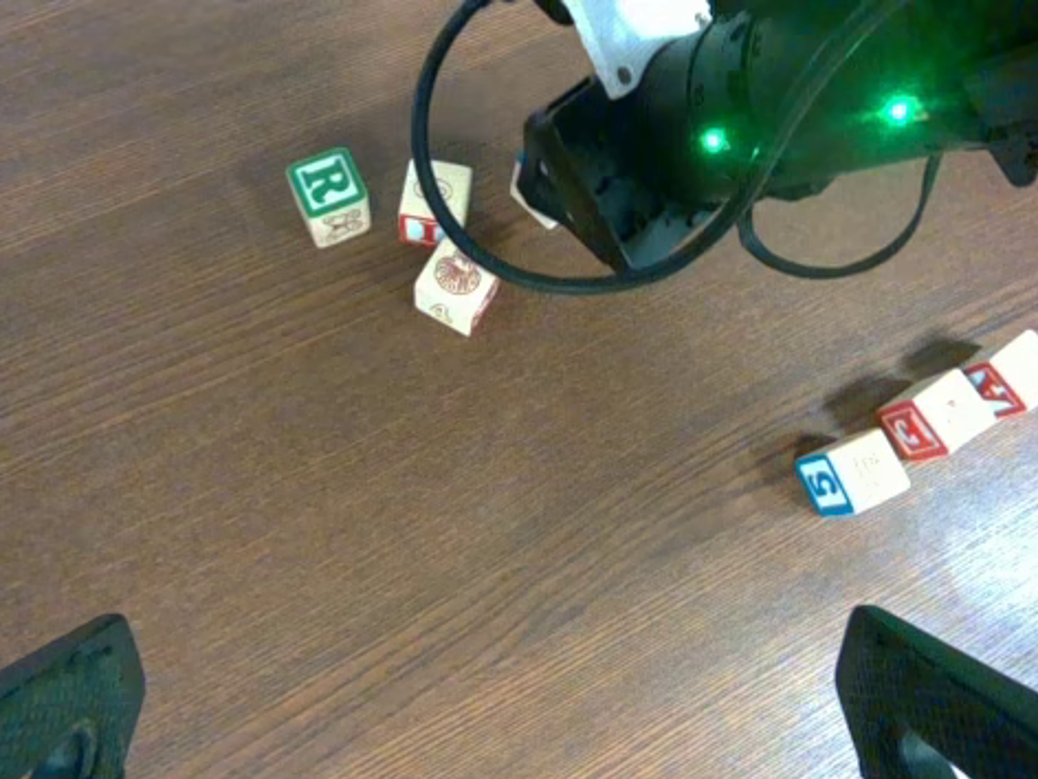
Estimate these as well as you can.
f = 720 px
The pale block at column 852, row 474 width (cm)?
Probably around 4.1 centimetres.
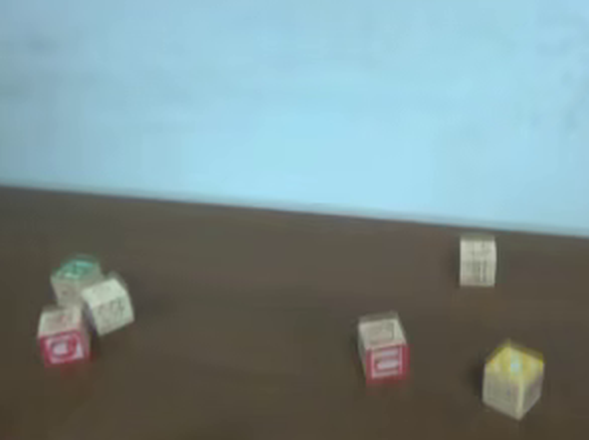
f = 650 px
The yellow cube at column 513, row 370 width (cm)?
Probably around 4.0 centimetres.
